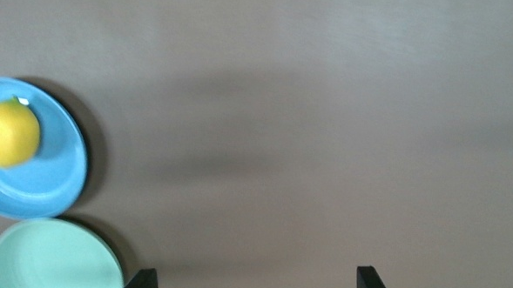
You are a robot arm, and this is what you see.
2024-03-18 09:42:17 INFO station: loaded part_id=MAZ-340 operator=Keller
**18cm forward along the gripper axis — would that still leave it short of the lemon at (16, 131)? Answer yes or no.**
Yes.

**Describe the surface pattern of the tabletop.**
The tabletop is a plain grey-brown with no bold pattern, just soft, blurry shadows.

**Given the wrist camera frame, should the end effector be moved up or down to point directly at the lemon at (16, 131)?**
up

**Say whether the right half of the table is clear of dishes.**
Yes, there are no dishes on the right half of the table.

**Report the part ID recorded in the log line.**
The part ID recorded is MAZ-340.

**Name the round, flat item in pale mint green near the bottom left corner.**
A plate or shallow dish

